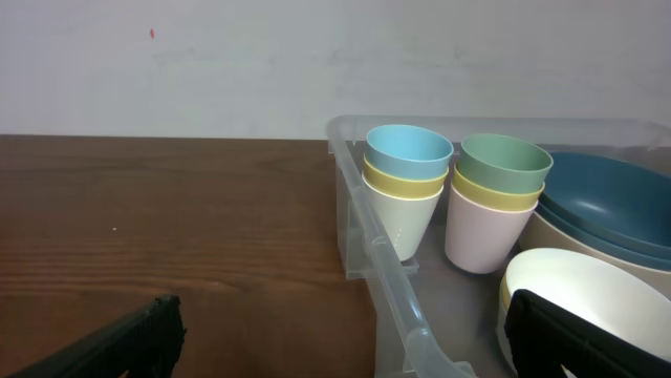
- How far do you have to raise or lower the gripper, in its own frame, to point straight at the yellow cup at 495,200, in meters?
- down by 0.058 meters
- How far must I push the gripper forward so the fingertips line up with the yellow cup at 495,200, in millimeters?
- 175 millimeters
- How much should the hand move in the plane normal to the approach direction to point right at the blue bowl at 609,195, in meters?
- right by 0.307 meters and down by 0.101 meters
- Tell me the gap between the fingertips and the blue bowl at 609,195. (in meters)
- 0.421 meters
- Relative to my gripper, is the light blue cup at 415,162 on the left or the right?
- right
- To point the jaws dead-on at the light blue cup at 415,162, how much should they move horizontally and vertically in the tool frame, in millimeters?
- right by 62 millimeters and down by 27 millimeters
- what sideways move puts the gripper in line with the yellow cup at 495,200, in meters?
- right by 0.129 meters
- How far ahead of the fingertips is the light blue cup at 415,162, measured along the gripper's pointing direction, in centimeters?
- 18.3 centimeters
